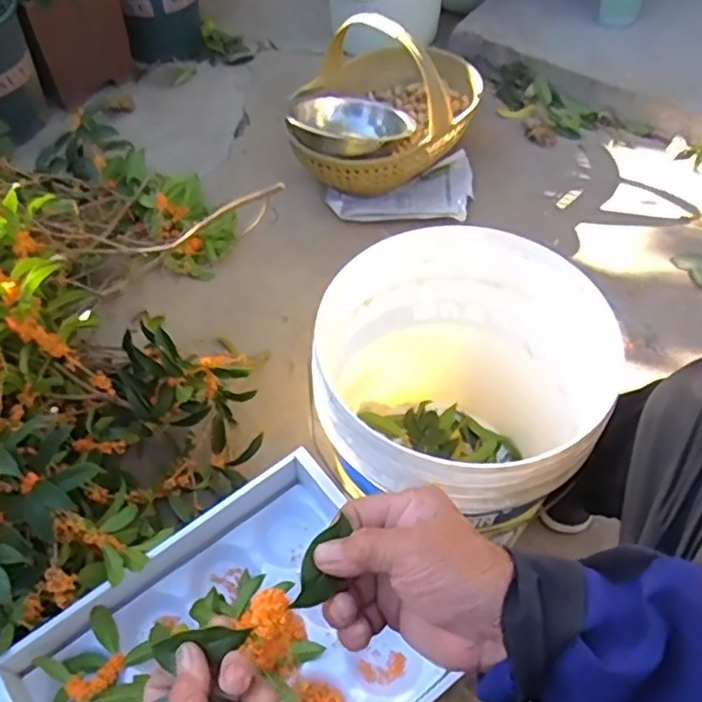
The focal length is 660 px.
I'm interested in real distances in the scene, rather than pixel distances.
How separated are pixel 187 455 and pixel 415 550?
2.362 feet

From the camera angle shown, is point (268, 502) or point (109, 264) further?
point (109, 264)

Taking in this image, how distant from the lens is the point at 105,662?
78.7cm

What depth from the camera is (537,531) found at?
96.0cm

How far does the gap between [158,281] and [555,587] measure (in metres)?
1.024

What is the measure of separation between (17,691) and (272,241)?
878 mm

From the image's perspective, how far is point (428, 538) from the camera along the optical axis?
13.86 inches

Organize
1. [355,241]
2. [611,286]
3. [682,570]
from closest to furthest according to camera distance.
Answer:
[682,570] < [611,286] < [355,241]

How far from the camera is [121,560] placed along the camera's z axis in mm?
773

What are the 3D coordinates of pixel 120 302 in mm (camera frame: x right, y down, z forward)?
(-420, -89, 1190)

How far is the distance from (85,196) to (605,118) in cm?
120.9

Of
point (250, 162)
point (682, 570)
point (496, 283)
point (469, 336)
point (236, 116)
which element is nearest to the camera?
point (682, 570)

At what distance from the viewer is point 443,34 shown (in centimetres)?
191.1

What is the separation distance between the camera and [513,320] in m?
0.859

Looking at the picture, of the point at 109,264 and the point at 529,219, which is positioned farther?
the point at 529,219

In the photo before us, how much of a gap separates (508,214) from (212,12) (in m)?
1.270

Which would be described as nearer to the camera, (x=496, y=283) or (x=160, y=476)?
(x=496, y=283)

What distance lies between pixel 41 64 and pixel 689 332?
1.541 m

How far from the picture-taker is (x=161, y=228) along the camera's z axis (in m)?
1.278

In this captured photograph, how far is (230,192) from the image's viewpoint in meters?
1.457

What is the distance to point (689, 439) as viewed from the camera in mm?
499

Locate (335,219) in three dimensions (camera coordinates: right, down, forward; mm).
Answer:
(-33, -270, 1371)

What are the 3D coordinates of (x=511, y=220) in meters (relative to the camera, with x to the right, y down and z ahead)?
(0.329, -0.269, 1.392)
